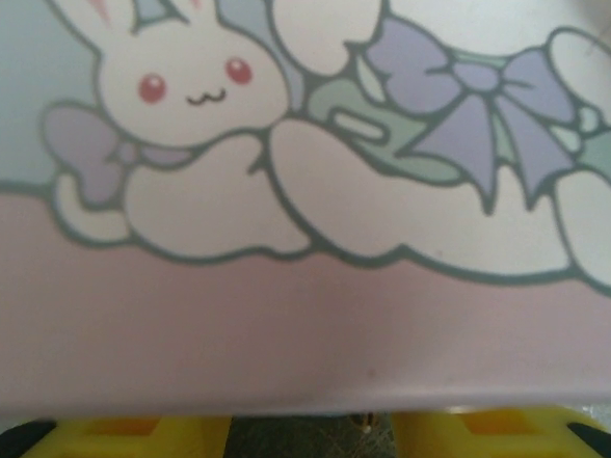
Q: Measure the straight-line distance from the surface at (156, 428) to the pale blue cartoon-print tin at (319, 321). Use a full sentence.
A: A straight line from the surface at (156, 428) to the pale blue cartoon-print tin at (319, 321) would be 32 millimeters long.
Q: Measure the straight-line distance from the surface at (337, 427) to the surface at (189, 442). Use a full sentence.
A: A straight line from the surface at (337, 427) to the surface at (189, 442) would be 50 millimeters long.
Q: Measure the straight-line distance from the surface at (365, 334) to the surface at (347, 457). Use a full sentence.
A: A straight line from the surface at (365, 334) to the surface at (347, 457) would be 66 millimeters long.
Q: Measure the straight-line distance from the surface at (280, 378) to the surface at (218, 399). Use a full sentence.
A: A straight line from the surface at (280, 378) to the surface at (218, 399) would be 8 millimeters long.
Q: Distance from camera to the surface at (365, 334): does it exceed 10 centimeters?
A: No
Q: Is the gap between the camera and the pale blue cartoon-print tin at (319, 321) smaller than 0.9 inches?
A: No
